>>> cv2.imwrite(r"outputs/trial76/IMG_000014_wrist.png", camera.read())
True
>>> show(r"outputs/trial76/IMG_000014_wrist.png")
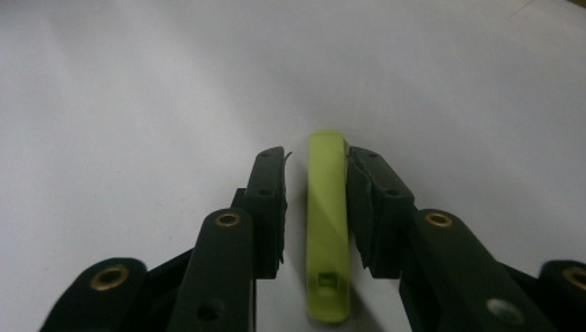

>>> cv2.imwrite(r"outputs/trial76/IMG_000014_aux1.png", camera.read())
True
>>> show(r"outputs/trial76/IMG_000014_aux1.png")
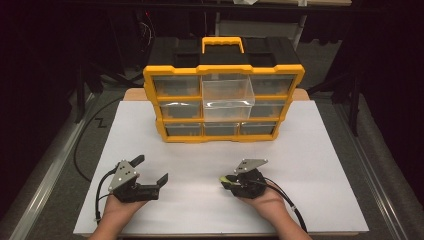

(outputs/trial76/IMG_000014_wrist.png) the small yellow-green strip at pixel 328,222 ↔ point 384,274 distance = 2.1 cm.
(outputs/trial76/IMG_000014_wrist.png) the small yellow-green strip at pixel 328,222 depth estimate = 8.8 cm.
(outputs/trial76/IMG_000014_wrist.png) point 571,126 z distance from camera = 11.5 cm.
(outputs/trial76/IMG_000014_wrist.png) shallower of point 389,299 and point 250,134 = Point 389,299.
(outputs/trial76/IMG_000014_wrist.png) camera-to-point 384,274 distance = 7.9 cm.
